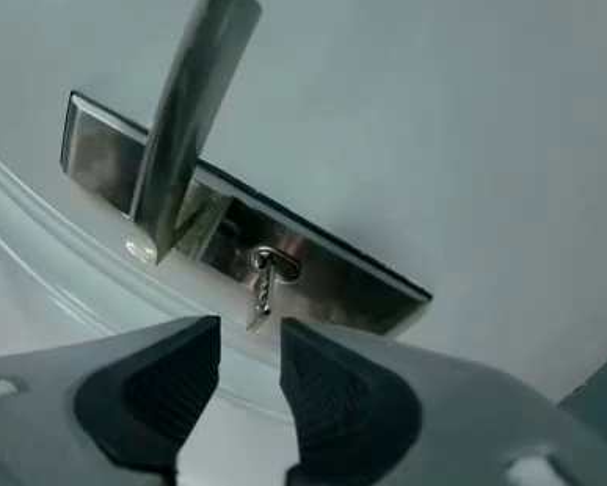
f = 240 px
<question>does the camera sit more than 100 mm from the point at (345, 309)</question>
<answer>Yep.</answer>
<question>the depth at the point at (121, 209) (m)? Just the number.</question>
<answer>0.143</answer>
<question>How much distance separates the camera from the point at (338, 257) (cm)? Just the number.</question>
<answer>16.0</answer>
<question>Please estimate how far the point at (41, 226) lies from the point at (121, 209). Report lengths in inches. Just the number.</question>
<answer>5.3</answer>
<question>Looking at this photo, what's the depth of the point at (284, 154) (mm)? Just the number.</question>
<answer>133</answer>
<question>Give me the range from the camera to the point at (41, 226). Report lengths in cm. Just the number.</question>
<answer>15.5</answer>
